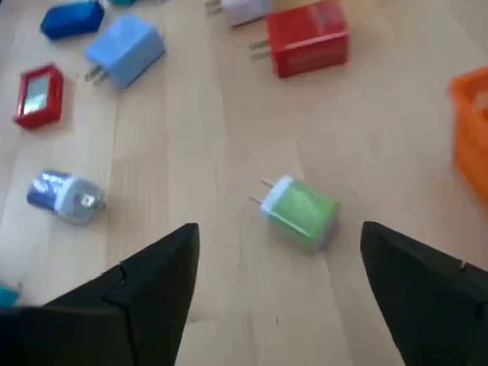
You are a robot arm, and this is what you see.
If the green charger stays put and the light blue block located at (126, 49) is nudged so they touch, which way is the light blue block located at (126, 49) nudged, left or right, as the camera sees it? Right
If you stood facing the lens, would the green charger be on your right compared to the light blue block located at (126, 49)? No
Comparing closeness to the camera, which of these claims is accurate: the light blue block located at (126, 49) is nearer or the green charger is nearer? The green charger is nearer
